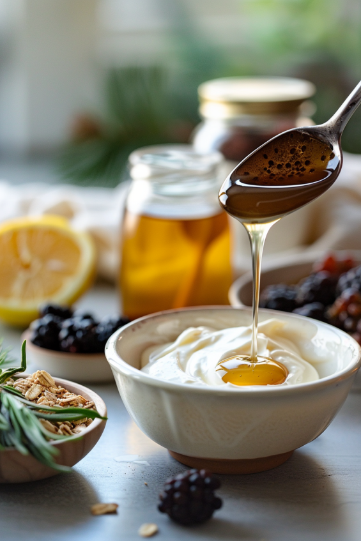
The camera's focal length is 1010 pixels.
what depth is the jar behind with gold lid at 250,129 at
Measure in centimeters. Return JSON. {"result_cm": 67.6}
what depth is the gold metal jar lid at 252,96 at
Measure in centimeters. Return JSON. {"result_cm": 68.7}
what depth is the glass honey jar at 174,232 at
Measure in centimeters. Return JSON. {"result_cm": 60.2}
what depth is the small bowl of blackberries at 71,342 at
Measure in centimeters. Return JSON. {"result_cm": 56.1}
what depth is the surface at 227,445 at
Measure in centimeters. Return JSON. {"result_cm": 44.5}
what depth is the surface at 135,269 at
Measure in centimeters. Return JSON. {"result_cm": 61.1}
